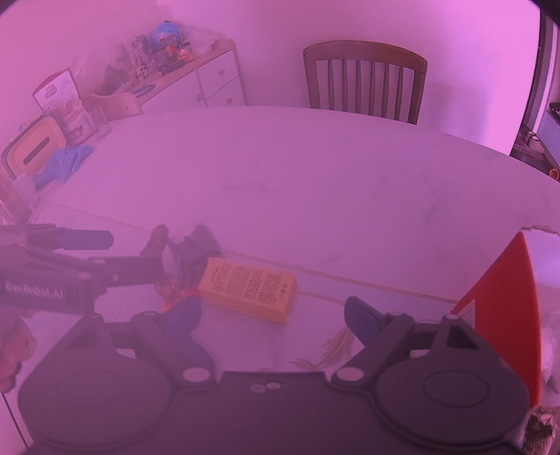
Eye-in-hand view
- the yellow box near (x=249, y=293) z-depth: 18.8 cm
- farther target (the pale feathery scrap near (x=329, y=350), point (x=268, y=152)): Point (x=268, y=152)
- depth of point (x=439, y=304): 18.6 cm
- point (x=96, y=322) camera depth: 7.3 cm
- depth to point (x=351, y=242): 23.9 cm
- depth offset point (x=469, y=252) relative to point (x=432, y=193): -5.1 cm
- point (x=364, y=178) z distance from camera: 29.1 cm
